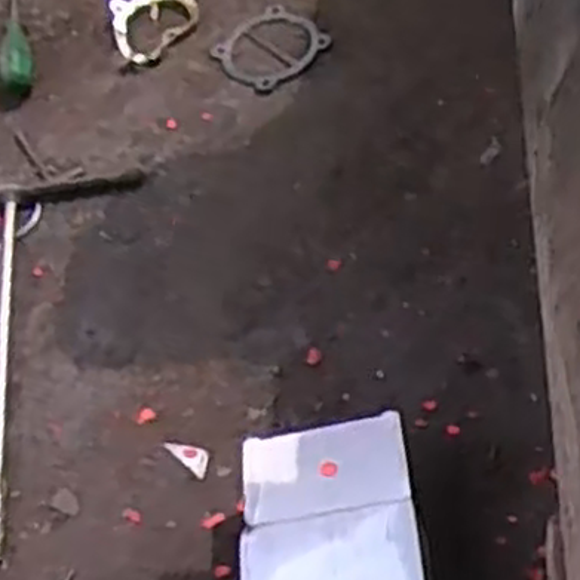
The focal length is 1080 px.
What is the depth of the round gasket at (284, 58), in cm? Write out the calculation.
Edges: (234, 80), (307, 17)
True size ≈ 8.4 cm
Size in the image = sqrt((307 - 234)^2 + (80 - 17)^2) = 96 px
Distance = focal length * true size / size in the image = 1080 * 8.4 / 96 = 94.5 cm
